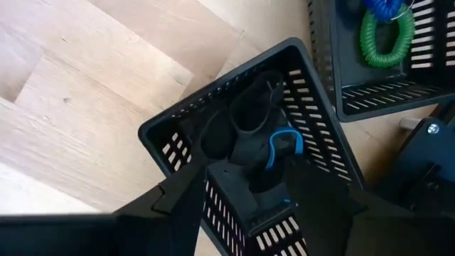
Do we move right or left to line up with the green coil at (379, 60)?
right

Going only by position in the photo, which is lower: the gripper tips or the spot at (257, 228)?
the spot at (257, 228)

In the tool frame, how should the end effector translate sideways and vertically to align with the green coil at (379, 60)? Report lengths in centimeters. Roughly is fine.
right by 12 and up by 4

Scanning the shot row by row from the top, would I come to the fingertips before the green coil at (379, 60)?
no

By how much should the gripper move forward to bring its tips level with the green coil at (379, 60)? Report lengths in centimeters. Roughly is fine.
10

